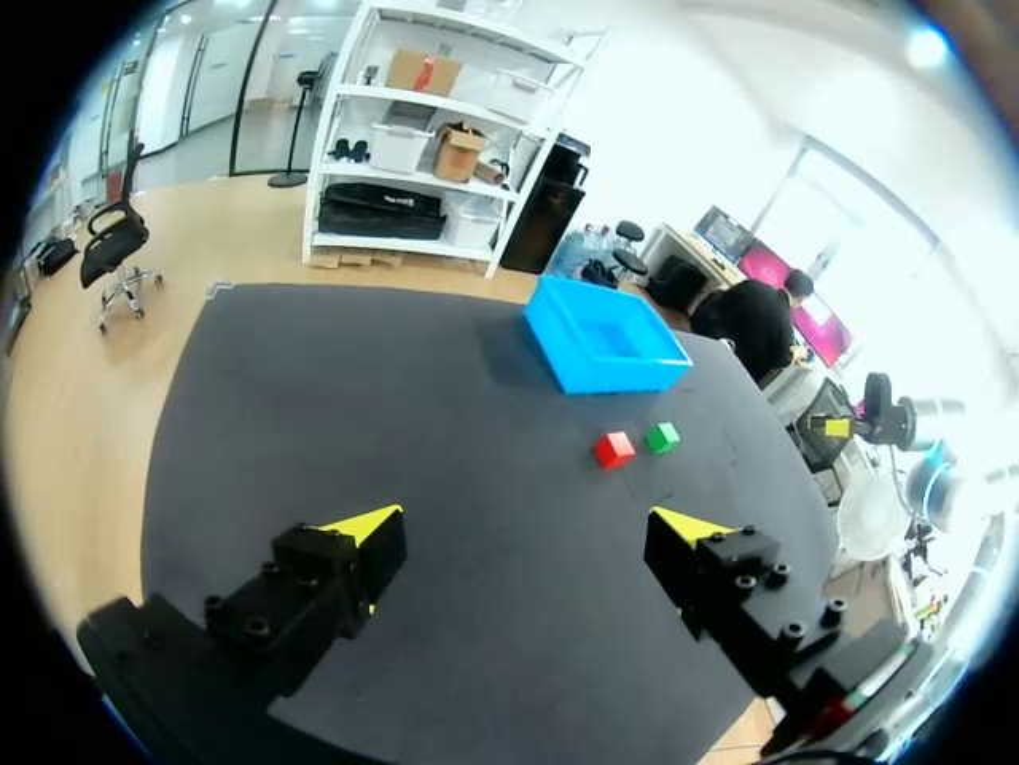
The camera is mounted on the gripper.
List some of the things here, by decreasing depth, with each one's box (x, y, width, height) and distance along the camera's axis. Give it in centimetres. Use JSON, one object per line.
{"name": "computer monitor", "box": [694, 207, 59, 58], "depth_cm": 230.0}
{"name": "large water bottle", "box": [546, 223, 48, 56], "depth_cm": 218.1}
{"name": "white metal shelf", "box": [312, 231, 180, 32], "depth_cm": 171.1}
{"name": "cardboard box", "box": [339, 249, 34, 17], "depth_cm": 153.2}
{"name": "cardboard box", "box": [309, 249, 30, 20], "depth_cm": 142.0}
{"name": "black bag", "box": [318, 183, 128, 56], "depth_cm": 137.3}
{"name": "cardboard box", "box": [435, 123, 51, 59], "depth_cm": 119.6}
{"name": "white metal shelf", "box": [317, 159, 202, 43], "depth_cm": 108.5}
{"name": "blue plastic bin", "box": [524, 276, 169, 118], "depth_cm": 52.7}
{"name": "green cube", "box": [645, 422, 35, 34], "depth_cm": 40.7}
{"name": "red cube", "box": [594, 432, 41, 37], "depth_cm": 35.2}

